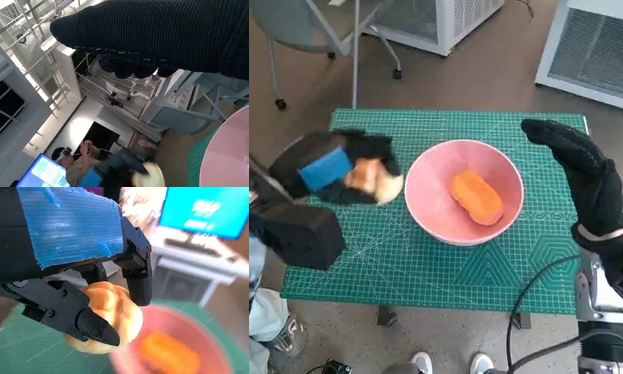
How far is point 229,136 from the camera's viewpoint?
0.310 meters

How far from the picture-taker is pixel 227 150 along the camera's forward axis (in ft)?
1.049
